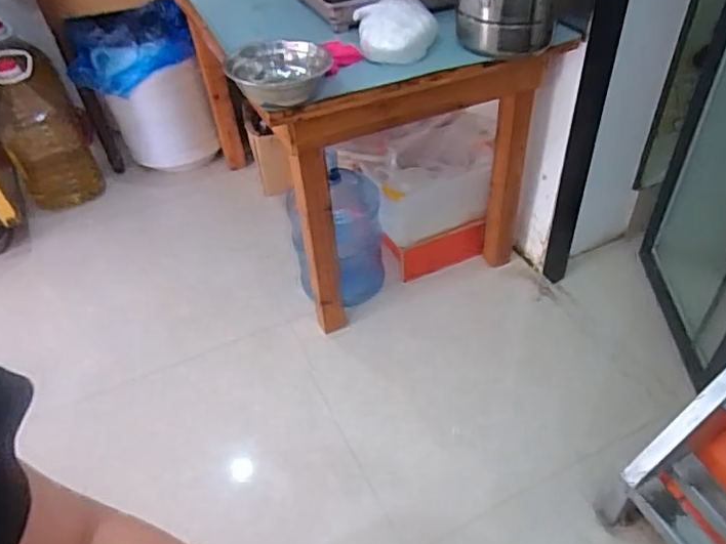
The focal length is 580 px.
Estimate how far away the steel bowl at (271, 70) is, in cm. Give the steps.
Edge pixels: (224, 69), (331, 69)
Physical size ≈ 21.8 cm
Size in the image = 331 - 224 = 107 px
Distance = focal length * physical size / size in the image = 580 * 21.8 / 107 = 118.2 cm
